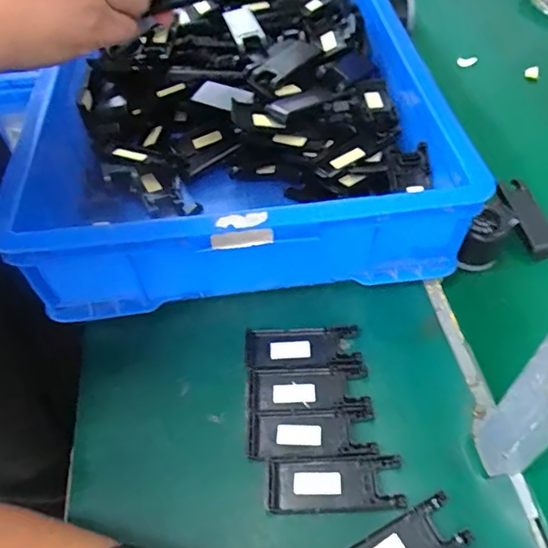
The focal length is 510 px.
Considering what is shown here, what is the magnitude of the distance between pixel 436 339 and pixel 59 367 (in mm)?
432

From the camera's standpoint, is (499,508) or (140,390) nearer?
(499,508)

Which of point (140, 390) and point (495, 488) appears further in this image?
point (140, 390)

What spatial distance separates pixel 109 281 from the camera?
466 mm

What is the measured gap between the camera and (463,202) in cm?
42.2

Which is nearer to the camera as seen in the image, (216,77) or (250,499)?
(250,499)

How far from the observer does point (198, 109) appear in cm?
63.3

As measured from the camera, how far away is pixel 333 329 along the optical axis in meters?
0.480

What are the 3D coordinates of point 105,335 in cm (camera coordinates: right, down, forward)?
(-15.8, 5.8, 49.1)

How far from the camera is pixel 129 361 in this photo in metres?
0.471

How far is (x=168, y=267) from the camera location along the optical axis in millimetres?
456

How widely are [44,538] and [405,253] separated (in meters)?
0.364

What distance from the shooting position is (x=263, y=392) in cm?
44.5

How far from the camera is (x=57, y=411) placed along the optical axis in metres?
0.629

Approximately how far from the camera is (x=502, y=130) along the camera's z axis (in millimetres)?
949

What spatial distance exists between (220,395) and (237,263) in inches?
4.59

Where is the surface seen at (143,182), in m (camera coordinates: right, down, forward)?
(-0.152, -0.107, 0.606)

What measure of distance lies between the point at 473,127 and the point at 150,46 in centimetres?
66.1

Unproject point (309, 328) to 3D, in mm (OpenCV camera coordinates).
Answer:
(34, 51, 484)

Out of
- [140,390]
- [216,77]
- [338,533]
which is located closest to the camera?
[338,533]

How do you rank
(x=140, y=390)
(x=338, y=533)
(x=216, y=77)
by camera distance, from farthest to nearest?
(x=216, y=77) > (x=140, y=390) > (x=338, y=533)

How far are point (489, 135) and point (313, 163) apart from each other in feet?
1.938

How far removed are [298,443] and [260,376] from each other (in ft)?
0.223
